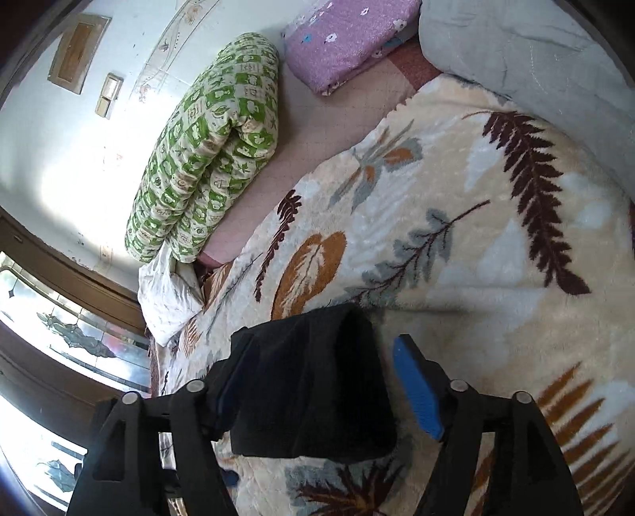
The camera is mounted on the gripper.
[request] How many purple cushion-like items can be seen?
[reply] Just one
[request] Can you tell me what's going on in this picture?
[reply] Two black grippers reach over a bed with a leaf-patterned blanket and a folded dark cloth, with more bedding and a white wall beyond.
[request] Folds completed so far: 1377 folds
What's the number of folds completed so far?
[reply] So far, 1377 folds have been completed.
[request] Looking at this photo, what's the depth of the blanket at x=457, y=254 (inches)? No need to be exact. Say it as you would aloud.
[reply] Seven inches
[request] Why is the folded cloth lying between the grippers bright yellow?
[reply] The folded cloth isn't yellow, it's black.
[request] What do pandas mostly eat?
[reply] Pandas mostly eat bamboo.
